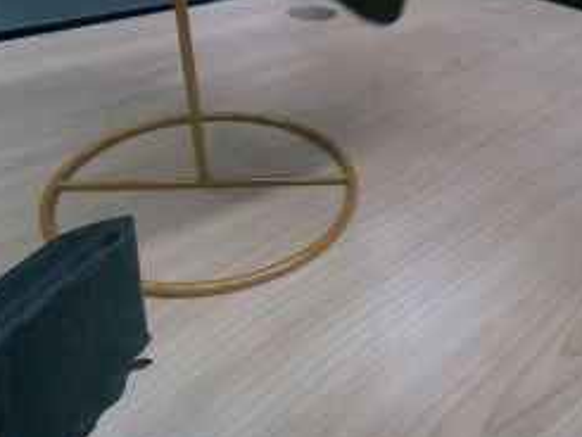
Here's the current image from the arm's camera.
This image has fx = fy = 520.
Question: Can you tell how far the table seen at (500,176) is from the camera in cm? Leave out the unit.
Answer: 28.2

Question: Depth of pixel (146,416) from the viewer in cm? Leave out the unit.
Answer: 17.2

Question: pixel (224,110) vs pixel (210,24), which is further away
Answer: pixel (210,24)

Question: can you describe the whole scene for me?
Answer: the view looks down at a pale wood-grain tabletop with a thin gold-coloured stand on it, whose circular base has a bar across the middle and a post rising from it. a dark gripper finger shows at the lower left and another dark shape pokes in at the top. there's also a flat grey round spot on the tabletop near the top of the picture.

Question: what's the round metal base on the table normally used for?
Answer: keeping a stand upright

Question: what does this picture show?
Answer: a gold metal stand with a ring-shaped base sits on a light wood-grain table, with dark gripper parts at the edges of the view.

